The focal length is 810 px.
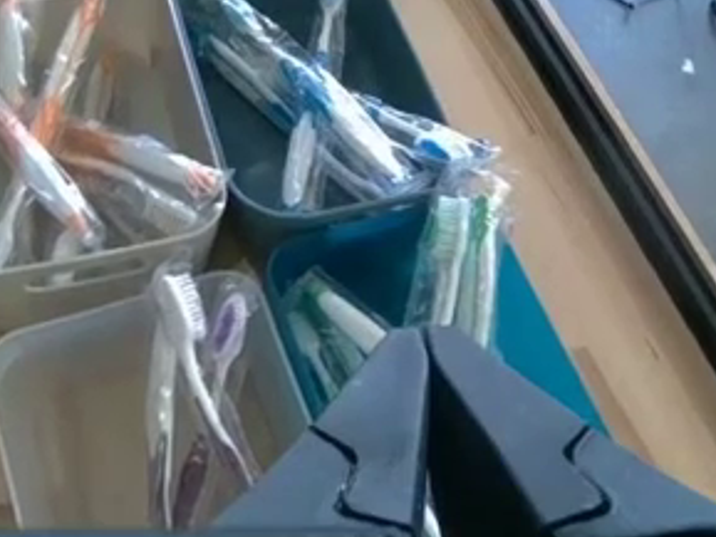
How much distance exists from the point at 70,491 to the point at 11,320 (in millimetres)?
86

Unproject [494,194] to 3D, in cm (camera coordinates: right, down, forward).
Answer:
(6.8, -3.8, 40.1)

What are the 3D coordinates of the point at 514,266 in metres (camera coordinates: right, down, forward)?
(0.079, -0.002, 0.405)

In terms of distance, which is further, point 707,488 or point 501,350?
point 707,488

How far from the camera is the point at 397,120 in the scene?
1.432 feet

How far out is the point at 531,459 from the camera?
2.73 inches

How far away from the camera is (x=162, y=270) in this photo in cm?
35.6

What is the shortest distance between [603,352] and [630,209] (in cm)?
10.3

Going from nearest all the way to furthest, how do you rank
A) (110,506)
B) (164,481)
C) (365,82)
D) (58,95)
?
(164,481), (110,506), (58,95), (365,82)

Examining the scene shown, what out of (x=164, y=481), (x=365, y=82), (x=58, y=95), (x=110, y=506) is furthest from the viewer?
(x=365, y=82)

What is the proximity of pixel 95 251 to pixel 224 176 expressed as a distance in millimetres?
68

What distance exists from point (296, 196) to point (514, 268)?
120 millimetres

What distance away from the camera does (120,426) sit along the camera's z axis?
15.76 inches

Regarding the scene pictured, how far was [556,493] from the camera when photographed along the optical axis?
0.064 metres

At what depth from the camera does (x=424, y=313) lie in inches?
15.59

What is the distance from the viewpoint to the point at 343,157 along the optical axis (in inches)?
17.05

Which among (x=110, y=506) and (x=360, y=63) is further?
(x=360, y=63)

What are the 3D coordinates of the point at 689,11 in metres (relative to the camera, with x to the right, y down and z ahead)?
(0.802, -0.623, 1.893)

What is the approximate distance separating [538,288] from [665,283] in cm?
8.5

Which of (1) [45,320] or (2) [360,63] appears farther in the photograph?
(2) [360,63]

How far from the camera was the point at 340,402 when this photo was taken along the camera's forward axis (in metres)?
0.081

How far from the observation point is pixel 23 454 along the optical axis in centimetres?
38.3

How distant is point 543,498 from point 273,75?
435mm
